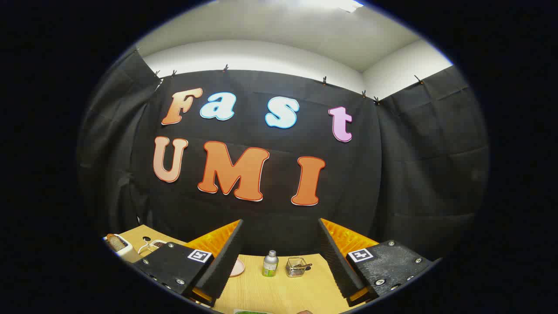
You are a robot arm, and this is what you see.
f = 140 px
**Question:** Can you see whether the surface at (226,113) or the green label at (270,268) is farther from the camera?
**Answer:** the surface at (226,113)

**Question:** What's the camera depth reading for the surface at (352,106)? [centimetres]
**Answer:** 100.2 cm

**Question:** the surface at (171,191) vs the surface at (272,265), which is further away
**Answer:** the surface at (171,191)

